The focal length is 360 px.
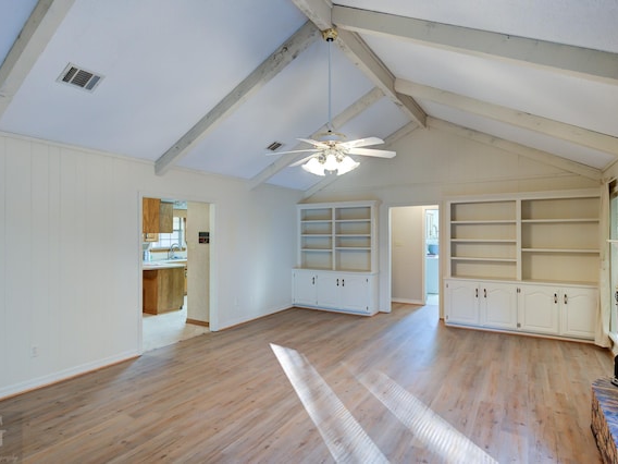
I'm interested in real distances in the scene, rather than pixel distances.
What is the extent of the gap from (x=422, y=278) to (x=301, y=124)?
437 cm

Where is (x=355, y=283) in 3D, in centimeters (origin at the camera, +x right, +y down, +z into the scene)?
(89, 99, 687)

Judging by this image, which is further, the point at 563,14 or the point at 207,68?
the point at 207,68

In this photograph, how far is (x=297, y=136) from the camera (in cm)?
572

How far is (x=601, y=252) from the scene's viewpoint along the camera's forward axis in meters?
4.90

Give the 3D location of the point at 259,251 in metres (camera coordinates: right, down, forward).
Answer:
(-0.93, 0.36, 6.72)

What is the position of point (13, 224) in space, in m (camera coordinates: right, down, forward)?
(-2.88, -0.07, 3.49)

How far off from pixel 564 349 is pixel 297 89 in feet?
16.2

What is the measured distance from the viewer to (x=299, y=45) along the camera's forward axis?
3.72 m

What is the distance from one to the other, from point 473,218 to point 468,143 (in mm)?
1319

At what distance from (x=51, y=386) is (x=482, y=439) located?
4.09m

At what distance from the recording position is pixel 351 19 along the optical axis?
10.4 feet

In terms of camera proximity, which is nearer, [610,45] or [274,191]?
[610,45]

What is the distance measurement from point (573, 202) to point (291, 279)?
16.7ft

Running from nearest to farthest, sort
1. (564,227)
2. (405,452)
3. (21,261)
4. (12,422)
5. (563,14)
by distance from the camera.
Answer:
(563,14) → (405,452) → (12,422) → (21,261) → (564,227)

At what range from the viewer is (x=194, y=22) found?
10.2 feet

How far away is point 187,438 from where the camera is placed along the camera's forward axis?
275 cm

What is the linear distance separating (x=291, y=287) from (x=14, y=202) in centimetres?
498

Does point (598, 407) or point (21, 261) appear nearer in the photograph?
point (598, 407)

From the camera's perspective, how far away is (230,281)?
6.05 meters

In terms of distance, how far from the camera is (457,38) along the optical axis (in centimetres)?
269

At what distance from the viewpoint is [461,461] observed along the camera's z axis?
96.1 inches

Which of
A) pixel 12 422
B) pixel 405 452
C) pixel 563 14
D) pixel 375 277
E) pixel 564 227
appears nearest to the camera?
pixel 563 14
